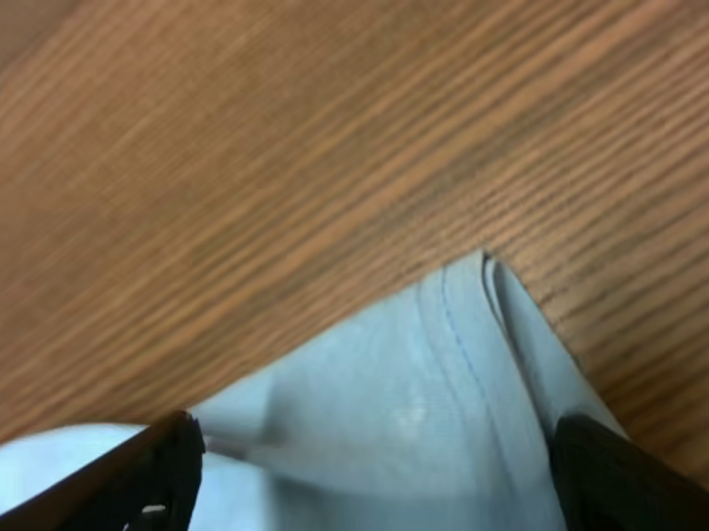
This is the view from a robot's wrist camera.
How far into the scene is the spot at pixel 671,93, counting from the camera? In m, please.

0.105 m.

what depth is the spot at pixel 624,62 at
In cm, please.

11.1 cm.

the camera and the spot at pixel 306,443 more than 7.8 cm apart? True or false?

True.

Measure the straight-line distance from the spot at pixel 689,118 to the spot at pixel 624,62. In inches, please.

0.8 in.

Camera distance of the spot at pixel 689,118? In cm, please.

10.3 cm.

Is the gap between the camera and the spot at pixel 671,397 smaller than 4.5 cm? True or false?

False.

